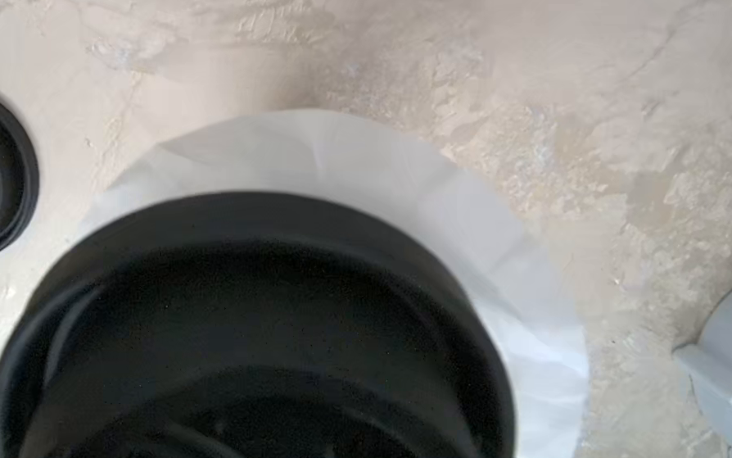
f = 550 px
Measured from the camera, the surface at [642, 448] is 36.1 cm away.
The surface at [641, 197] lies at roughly 32.1 cm from the camera.
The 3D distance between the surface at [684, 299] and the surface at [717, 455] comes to 8.9 cm.
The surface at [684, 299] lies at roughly 33.9 cm from the camera.
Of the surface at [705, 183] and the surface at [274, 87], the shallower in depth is the surface at [274, 87].
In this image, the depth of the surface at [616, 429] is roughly 35.6 cm.
